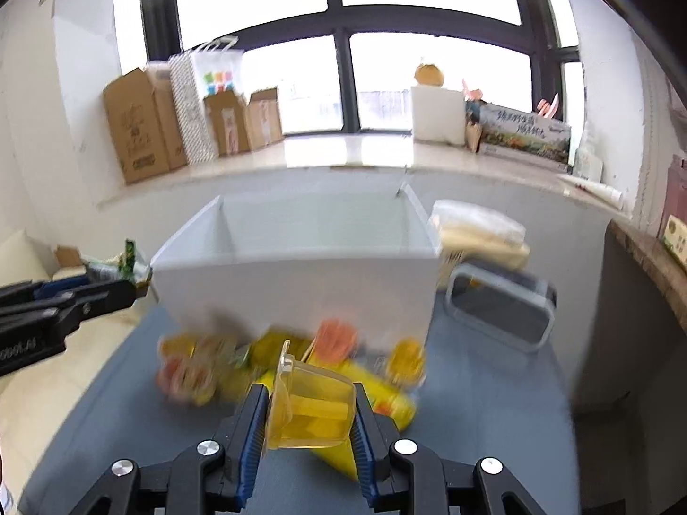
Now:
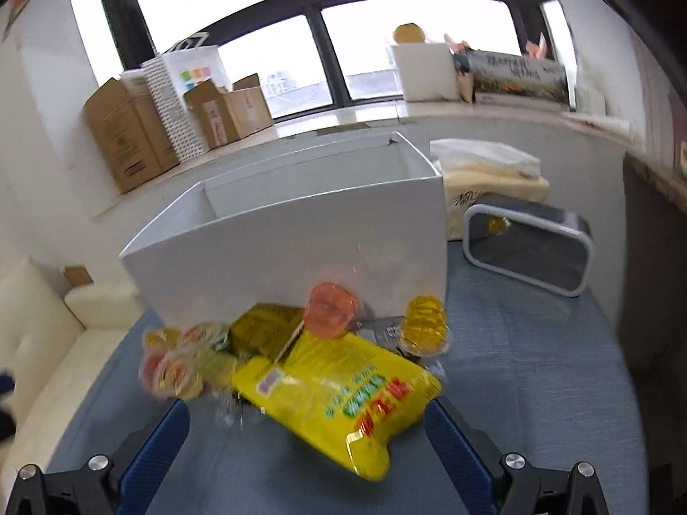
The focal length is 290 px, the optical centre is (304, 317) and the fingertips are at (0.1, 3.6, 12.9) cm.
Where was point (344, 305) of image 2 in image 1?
[347, 340]
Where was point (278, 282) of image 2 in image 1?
[289, 309]
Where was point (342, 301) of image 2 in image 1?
[345, 337]
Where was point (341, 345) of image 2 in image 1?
[341, 371]
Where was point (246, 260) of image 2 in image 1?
[267, 292]
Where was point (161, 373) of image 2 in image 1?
[180, 378]
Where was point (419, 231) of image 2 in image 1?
[413, 291]
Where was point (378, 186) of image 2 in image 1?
[386, 254]
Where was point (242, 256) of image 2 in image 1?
[265, 289]
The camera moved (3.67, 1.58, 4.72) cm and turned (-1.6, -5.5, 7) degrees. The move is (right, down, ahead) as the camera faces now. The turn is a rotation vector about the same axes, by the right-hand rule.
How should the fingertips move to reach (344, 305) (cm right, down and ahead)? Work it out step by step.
Match in image 1: (347, 340)
Lens distortion: small
With the camera's turn undone = (347, 340) rotated by (1.6, 5.5, -7) degrees = (378, 325)
Disparity in x = 378 - 344 = 34 px
Pixels from centre = 378 - 304 = 74 px
Depth = (focal length * move right - pixels from centre * move ahead) / disparity = (290 * 3.67 - 74 * 4.72) / 34 = (1064.3 - 349.28) / 34 = 715.02 / 34 = 21.0 cm
Right of the camera = (x - centre x) * depth / focal length = (344 - 304) * 21.0 / 290 = 2.9 cm
Down from the camera = (y - centre y) * depth / focal length = (305 - 317) * 21.0 / 290 = -0.9 cm
Offset = (right, down, depth) - fingertips = (2.9, -0.9, 21.0) - (0.1, 3.6, 12.9) = (2.8, -4.5, 8.1) cm
Between the fingers? no
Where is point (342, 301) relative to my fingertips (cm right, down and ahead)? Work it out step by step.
Match in image 1: (345, 337)
Lens distortion: small
With the camera's turn undone = (345, 337) rotated by (1.6, 5.5, -7) degrees = (375, 322)
Disparity in x = 375 - 342 = 33 px
Pixels from centre = 375 - 304 = 71 px
Depth = (focal length * move right - pixels from centre * move ahead) / disparity = (290 * 3.67 - 71 * 4.72) / 33 = (1064.3 - 335.12) / 33 = 729.18 / 33 = 22.1 cm
Right of the camera = (x - centre x) * depth / focal length = (342 - 304) * 22.1 / 290 = 2.9 cm
Down from the camera = (y - centre y) * depth / focal length = (301 - 317) * 22.1 / 290 = -1.2 cm
Offset = (right, down, depth) - fingertips = (2.9, -1.2, 22.1) - (0.1, 3.6, 12.9) = (2.8, -4.8, 9.2) cm
Between the fingers? no
